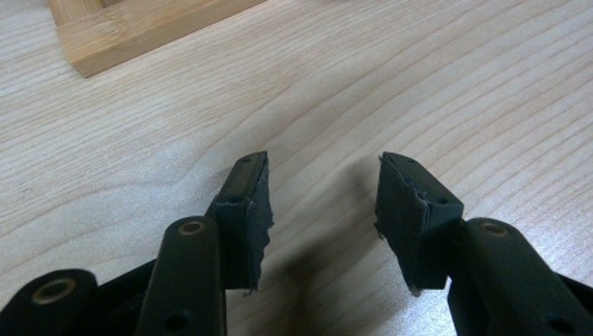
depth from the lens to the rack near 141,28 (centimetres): 12.5
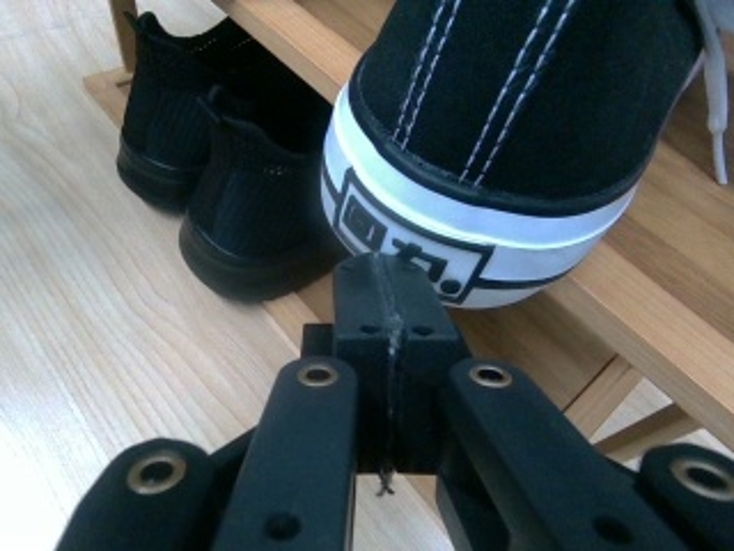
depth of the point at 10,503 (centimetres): 23.5
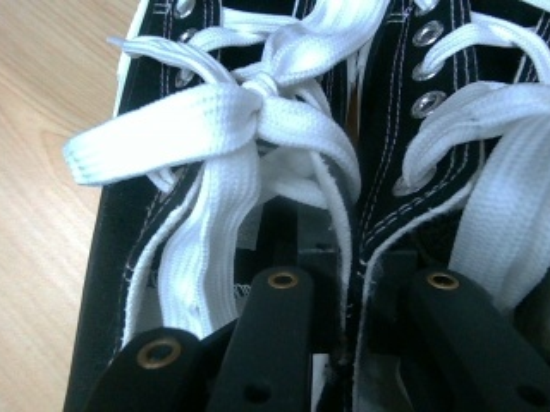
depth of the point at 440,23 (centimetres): 10.3
